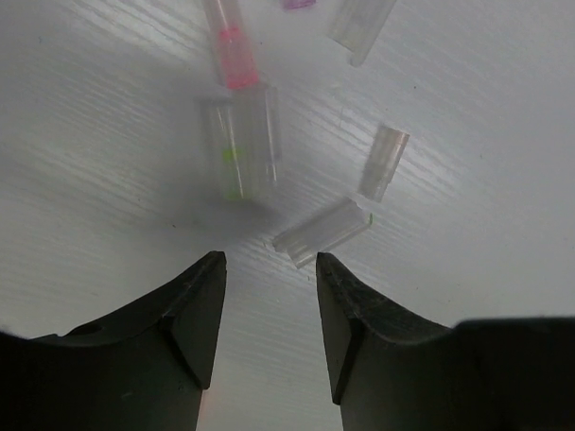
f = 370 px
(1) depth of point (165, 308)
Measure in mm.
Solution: 88 mm
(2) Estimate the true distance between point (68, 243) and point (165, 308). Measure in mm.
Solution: 92 mm
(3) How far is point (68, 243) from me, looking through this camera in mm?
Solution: 154 mm
